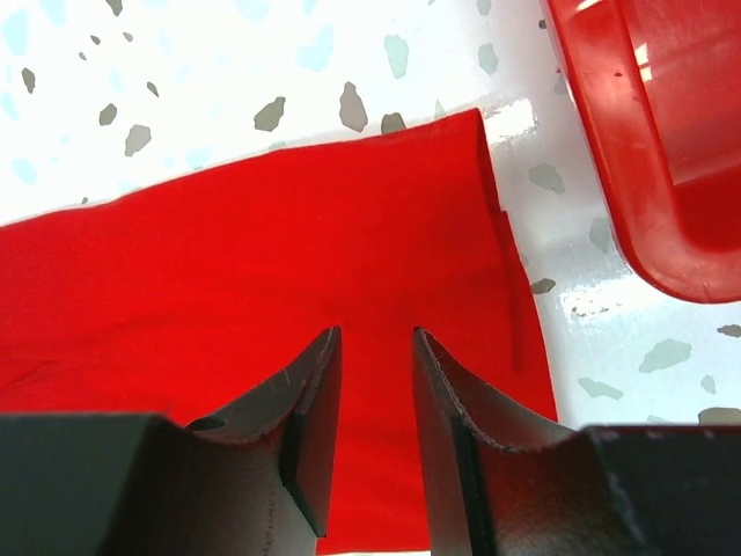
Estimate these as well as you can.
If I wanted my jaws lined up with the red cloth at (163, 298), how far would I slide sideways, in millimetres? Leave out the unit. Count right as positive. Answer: -114
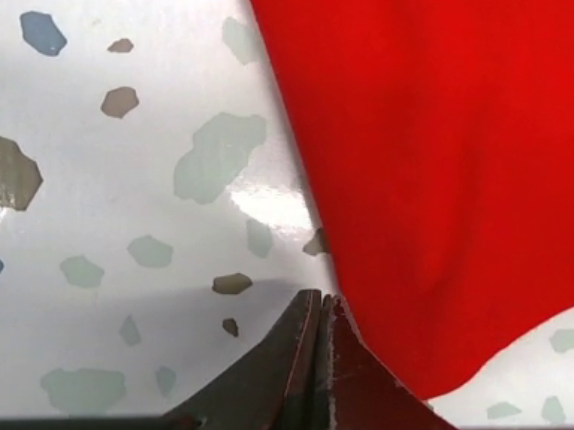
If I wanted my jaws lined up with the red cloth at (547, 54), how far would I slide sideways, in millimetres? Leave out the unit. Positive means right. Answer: 66
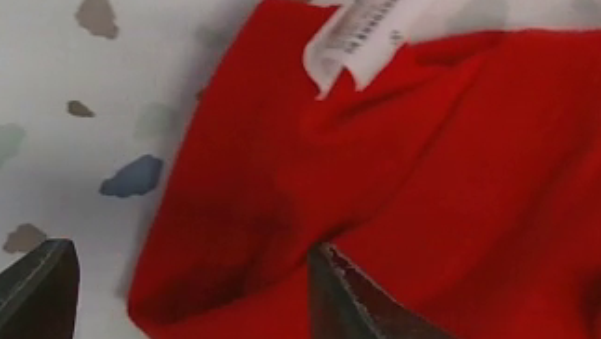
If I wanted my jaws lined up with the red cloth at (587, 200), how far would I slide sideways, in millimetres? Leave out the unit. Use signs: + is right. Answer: 86
